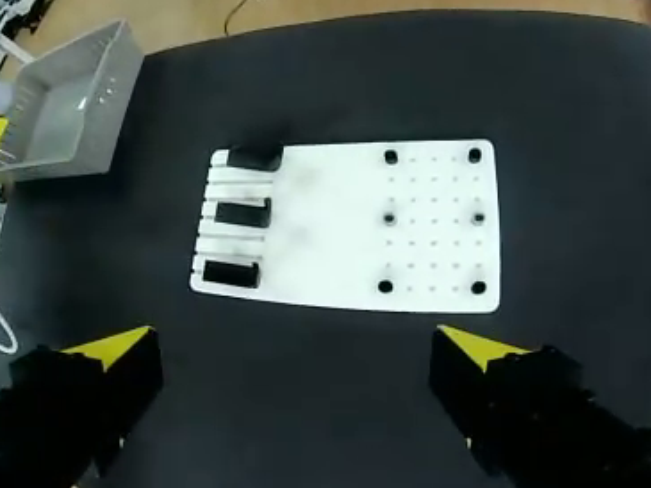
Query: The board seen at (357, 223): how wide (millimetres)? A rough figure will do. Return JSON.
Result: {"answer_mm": 159}
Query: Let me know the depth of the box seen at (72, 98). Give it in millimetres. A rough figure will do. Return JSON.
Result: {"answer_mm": 586}
